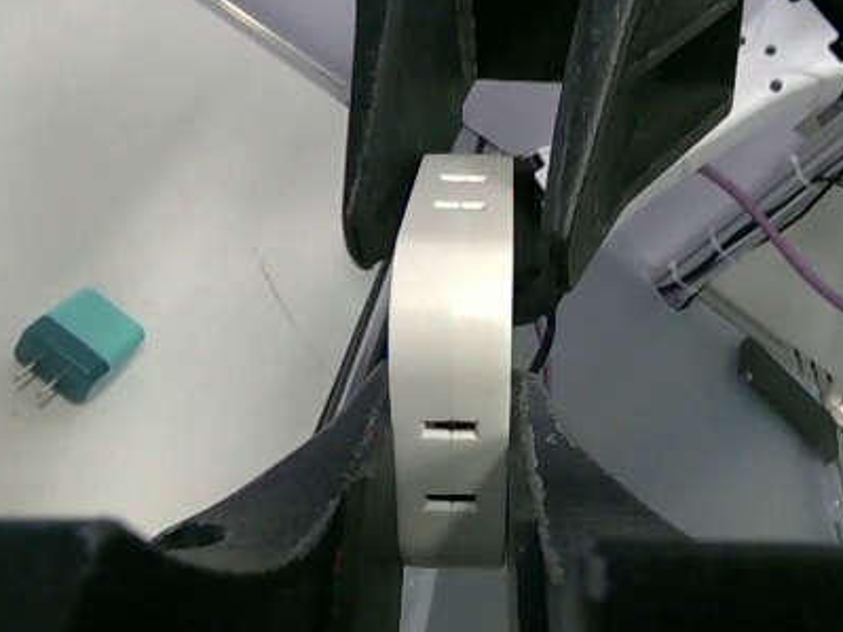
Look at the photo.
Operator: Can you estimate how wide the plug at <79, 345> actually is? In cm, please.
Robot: 5 cm
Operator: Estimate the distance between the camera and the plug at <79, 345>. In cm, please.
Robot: 40 cm
